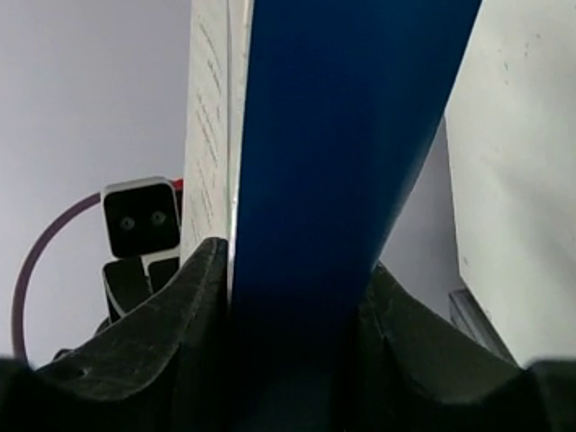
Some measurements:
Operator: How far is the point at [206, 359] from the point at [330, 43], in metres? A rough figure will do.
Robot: Just about 0.05 metres.
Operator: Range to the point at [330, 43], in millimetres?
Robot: 74 millimetres from the camera.
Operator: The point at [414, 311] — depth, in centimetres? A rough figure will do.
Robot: Depth: 10 centimetres.
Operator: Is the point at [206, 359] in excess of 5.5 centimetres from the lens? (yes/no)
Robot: yes
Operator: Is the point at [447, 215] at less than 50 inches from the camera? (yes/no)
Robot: yes
